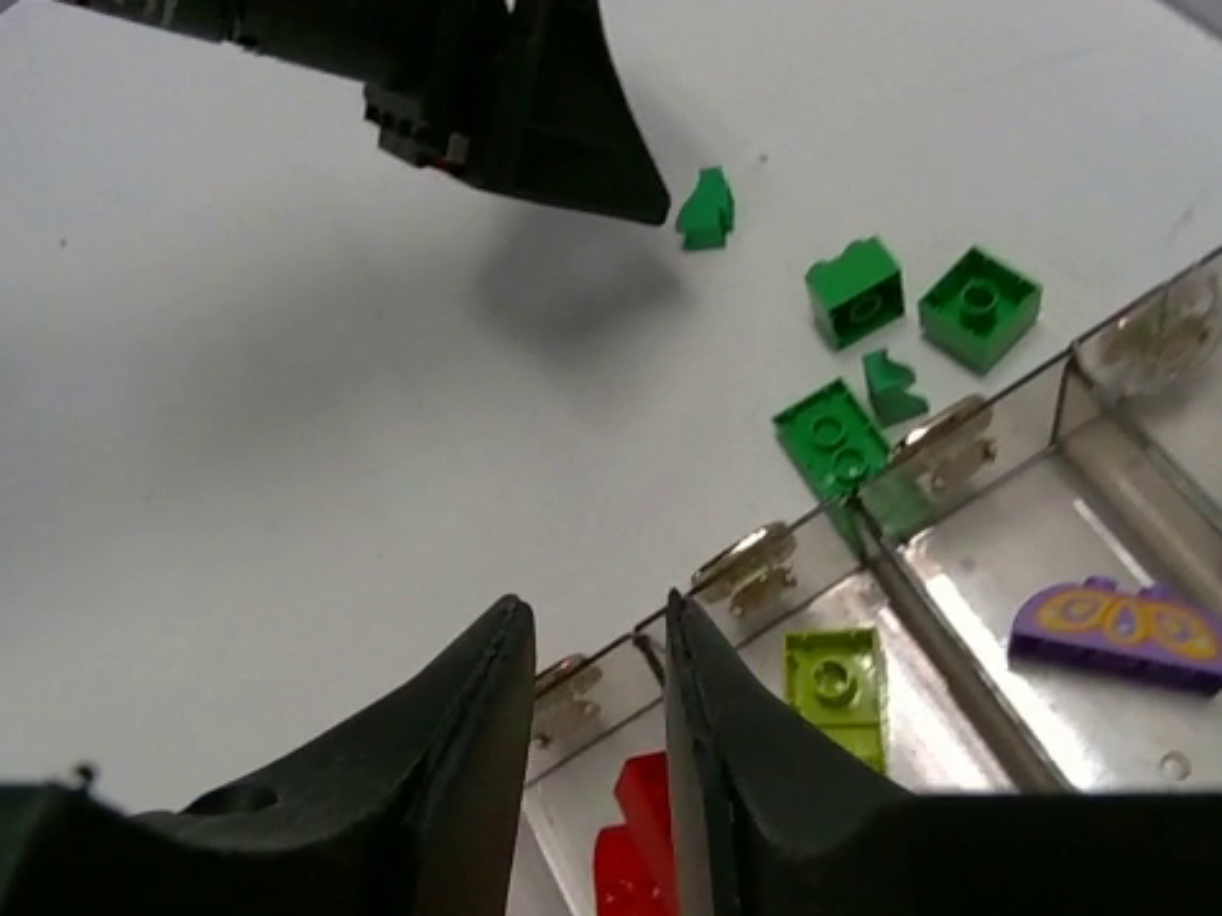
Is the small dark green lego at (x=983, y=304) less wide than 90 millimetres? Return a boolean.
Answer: True
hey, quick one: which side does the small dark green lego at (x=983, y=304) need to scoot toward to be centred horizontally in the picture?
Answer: Left.
